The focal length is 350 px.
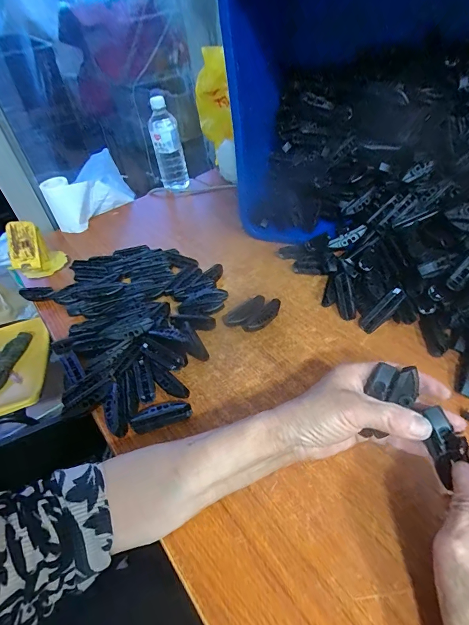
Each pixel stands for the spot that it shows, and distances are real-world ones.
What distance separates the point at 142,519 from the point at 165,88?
1468mm

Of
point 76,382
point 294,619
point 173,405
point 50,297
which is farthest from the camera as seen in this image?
point 50,297

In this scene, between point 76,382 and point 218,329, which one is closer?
point 76,382

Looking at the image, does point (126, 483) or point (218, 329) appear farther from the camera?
point (218, 329)

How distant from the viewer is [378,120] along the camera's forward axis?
61.1 cm

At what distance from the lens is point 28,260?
2.157ft

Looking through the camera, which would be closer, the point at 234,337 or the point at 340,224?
the point at 234,337

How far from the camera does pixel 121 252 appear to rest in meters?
0.674

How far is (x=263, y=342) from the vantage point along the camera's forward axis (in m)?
0.492

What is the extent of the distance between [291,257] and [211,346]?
24.1cm

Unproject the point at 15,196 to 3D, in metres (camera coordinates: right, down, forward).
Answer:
(-0.494, -0.262, 0.779)

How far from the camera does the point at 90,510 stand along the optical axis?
0.966 ft

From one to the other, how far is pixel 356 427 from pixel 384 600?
134 millimetres

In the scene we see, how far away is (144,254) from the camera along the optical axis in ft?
2.188

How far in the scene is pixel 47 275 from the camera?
27.21 inches

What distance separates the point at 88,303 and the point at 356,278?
0.433 m

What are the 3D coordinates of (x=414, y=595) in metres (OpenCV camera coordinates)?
(0.142, 0.225, 0.274)

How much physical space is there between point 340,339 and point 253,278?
0.195 meters

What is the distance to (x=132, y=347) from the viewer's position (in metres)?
0.488

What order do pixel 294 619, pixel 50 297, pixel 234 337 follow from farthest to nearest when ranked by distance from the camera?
pixel 50 297 → pixel 234 337 → pixel 294 619

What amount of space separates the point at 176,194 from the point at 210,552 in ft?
2.643

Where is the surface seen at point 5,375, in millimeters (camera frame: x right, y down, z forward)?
(-609, 169, 921)

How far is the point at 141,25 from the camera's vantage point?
5.285 ft
